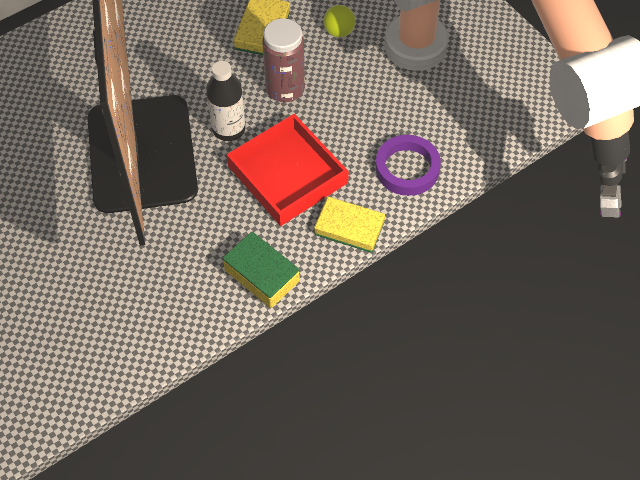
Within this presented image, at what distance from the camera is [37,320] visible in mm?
1690

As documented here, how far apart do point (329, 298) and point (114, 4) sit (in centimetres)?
121.8

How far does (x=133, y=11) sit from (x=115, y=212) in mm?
433

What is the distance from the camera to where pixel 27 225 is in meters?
1.777

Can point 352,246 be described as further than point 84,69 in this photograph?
No

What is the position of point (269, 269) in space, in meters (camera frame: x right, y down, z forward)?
(-0.077, 0.045, 1.690)

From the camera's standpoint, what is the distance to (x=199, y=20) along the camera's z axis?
6.561ft

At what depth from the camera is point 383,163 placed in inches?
71.19

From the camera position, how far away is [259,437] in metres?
2.522

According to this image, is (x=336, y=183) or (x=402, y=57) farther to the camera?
(x=402, y=57)

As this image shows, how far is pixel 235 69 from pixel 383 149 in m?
0.317

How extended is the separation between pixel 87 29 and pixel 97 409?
735 millimetres

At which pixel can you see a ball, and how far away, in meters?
[339, 21], 1.933 meters

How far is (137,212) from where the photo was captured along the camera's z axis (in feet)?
5.020

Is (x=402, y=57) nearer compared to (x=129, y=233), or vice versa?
(x=129, y=233)

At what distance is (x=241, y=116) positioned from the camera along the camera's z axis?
5.996ft

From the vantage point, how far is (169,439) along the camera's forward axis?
8.268ft

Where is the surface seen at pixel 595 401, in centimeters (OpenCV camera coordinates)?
(63.8, 37.4, 256.5)

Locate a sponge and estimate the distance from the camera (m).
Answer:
(349, 224), 1.748 m
